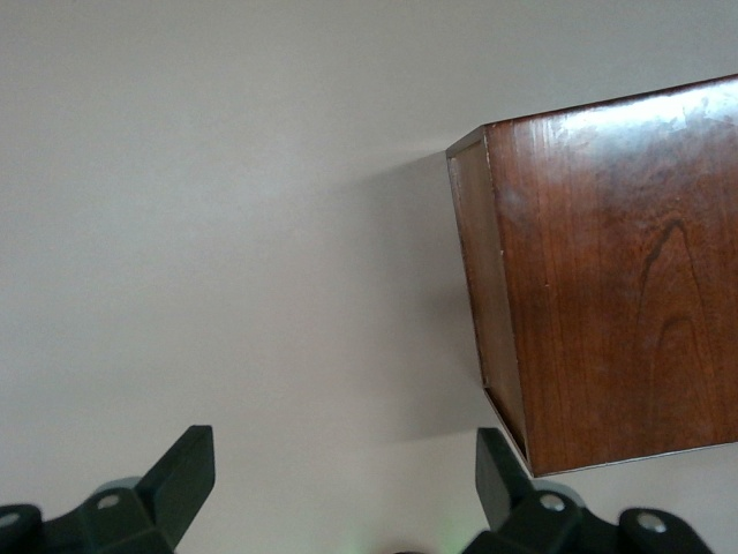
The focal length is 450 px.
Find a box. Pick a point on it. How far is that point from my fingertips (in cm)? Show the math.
Where the fingertips would meet: at (344, 451), depth ≈ 16.4 cm
Box: at (623, 289), depth ≈ 40.9 cm
Ahead = object depth − fingertip depth = 40.9 − 16.4 = 24.5 cm
Right of the fingertips ≈ 24.1 cm
Down from the fingertips ≈ -5.6 cm
Total distance = √(ahead² + right² + down²) = √(24.5² + 24.1² + (-5.6)²) = 34.8 cm
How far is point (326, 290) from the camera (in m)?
0.628
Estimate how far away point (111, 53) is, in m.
0.574
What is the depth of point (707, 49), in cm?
56.8
